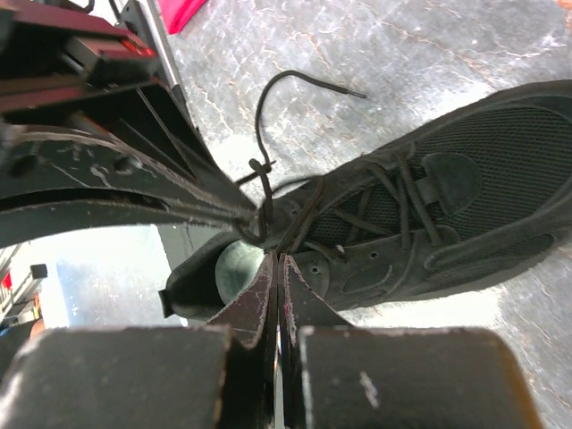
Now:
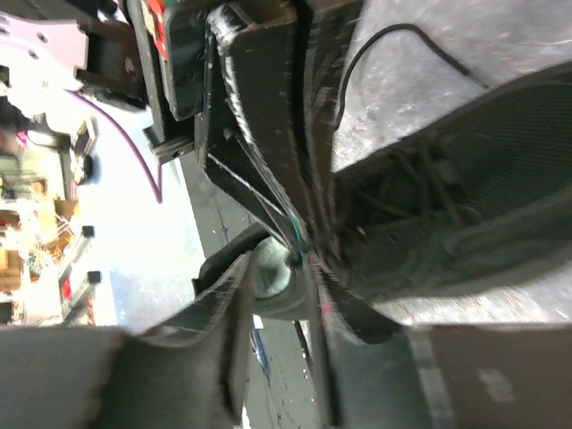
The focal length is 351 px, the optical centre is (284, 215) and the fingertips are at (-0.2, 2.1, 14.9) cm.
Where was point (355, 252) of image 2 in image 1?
[335, 268]
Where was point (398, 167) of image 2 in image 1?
[376, 183]
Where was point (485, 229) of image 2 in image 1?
[459, 245]
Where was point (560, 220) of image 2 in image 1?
[529, 238]
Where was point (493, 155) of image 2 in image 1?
[471, 176]
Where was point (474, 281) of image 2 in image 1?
[444, 289]
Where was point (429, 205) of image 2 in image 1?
[408, 222]
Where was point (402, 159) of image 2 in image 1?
[381, 175]
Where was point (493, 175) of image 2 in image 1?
[471, 195]
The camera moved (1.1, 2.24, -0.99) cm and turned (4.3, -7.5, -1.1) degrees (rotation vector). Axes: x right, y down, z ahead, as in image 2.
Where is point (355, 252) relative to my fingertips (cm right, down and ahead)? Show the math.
Match in image 1: (335, 268)
Lens distortion: small
Corrected for the turn = (335, 268) rotated by (-4.3, 7.5, 1.1) degrees = (383, 299)
Parallax in y = 299 - 252 = 47 px
Pixels from centre = 299 - 215 = 84 px
Depth = (focal length · move down - pixels from centre · move ahead) / parallax = (351 · 2.24 - 84 · (-0.99)) / 47 = (786.24 - (-83.16)) / 47 = 869.4 / 47 = 18.5 cm
Right of the camera = (x - centre x) · depth / focal length = (355 - 284) · 18.5 / 351 = 3.7 cm
Down from the camera = (y - centre y) · depth / focal length = (252 - 215) · 18.5 / 351 = 2.0 cm
Offset = (right, down, depth) - fingertips = (3.7, 2.0, 18.5) - (-0.2, 2.1, 14.9) = (3.9, -0.1, 3.6) cm
If I closed now, would that point be between the fingertips? no
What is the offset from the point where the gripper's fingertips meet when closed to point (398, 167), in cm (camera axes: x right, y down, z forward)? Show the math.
Match in image 1: (376, 183)
Lens distortion: small
Corrected for the turn = (376, 183) rotated by (-4.3, 7.5, 1.1) degrees = (427, 211)
Parallax in y = 211 - 167 = 44 px
Pixels from centre = 211 - 215 = -4 px
Depth = (focal length · move down - pixels from centre · move ahead) / parallax = (351 · 2.24 - (-4) · (-0.99)) / 44 = (786.24 - 3.96) / 44 = 782.28 / 44 = 17.8 cm
Right of the camera = (x - centre x) · depth / focal length = (398 - 284) · 17.8 / 351 = 5.8 cm
Down from the camera = (y - centre y) · depth / focal length = (167 - 215) · 17.8 / 351 = -2.4 cm
Offset = (right, down, depth) - fingertips = (5.8, -2.4, 17.8) - (-0.2, 2.1, 14.9) = (6.0, -4.5, 2.9) cm
If I closed now, would that point be between the fingertips? no
